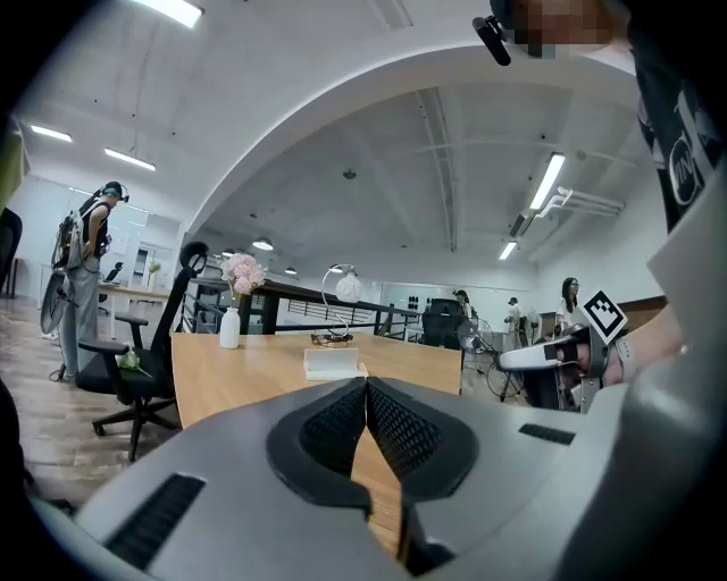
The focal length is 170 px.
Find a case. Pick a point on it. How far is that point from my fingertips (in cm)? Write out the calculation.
Where the fingertips would meet: pixel (374, 370), depth ≈ 11.0 cm
Case: pixel (331, 363), depth ≈ 48.5 cm
Forward = object depth - fingertip depth = 48.5 - 11.0 = 37.5 cm
Right of the fingertips ≈ -10.1 cm
Down from the fingertips ≈ 16.2 cm
Total distance = √(forward² + right² + down²) = √(37.5² + (-10.1)² + 16.2²) = 42.1 cm
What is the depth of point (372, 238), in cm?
527.3
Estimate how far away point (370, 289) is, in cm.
566.8
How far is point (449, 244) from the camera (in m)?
5.12
